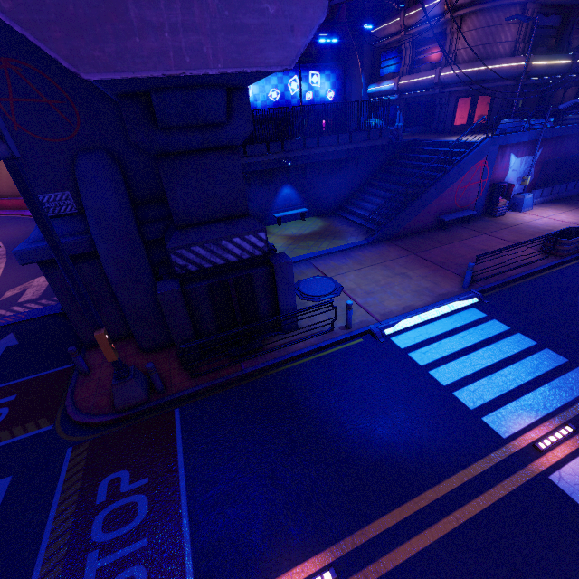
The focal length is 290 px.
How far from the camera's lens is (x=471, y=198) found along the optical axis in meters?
17.9

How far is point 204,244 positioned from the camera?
8367mm

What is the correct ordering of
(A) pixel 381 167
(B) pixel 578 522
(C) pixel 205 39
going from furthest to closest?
(A) pixel 381 167
(B) pixel 578 522
(C) pixel 205 39

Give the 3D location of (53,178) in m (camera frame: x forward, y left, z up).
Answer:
(8.27, 6.73, 3.16)

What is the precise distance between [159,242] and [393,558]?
992 centimetres

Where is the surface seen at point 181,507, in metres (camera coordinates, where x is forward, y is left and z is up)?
(5.91, 2.21, -4.46)

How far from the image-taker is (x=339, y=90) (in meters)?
24.3

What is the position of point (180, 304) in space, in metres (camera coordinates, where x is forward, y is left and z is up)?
(8.23, 3.10, -0.42)

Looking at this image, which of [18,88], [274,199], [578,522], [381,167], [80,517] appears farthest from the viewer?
[381,167]

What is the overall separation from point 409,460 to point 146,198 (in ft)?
33.8

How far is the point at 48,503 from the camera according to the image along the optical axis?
620 centimetres

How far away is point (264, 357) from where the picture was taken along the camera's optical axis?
920 cm

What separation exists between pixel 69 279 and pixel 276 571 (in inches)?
273

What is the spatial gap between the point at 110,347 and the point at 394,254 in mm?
12965

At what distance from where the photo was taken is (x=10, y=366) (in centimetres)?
1014

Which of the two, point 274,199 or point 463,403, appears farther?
point 274,199

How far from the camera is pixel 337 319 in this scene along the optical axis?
10586mm

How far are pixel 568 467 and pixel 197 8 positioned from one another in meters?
10.6

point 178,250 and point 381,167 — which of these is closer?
point 178,250

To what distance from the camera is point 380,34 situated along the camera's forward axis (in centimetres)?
2783

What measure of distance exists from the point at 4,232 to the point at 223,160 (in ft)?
98.3

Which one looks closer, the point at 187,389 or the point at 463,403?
the point at 463,403

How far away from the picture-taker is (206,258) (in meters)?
8.58
